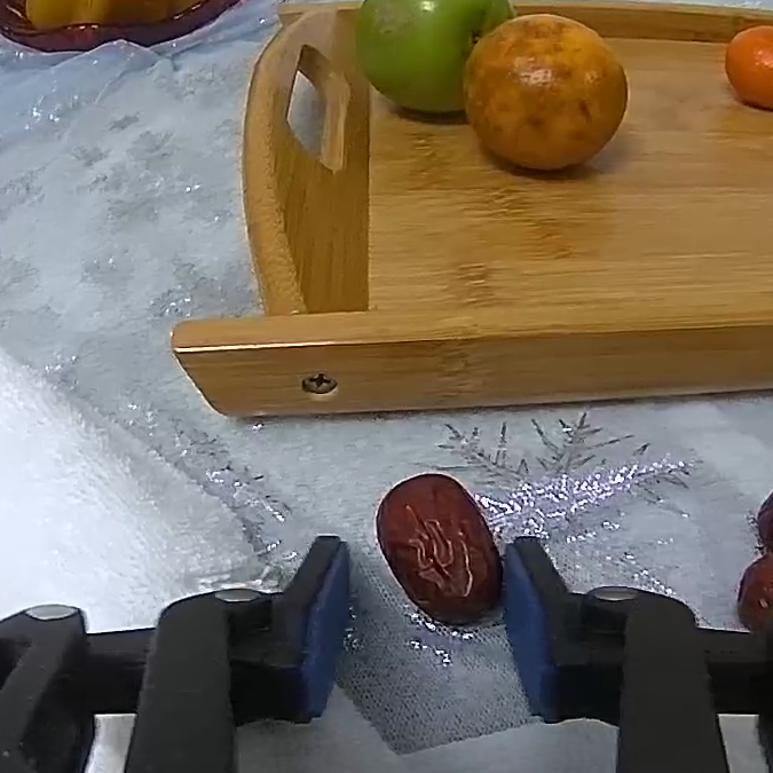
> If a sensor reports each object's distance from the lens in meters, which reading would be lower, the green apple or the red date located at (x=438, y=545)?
the red date
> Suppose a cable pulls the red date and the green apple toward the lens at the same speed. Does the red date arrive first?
yes
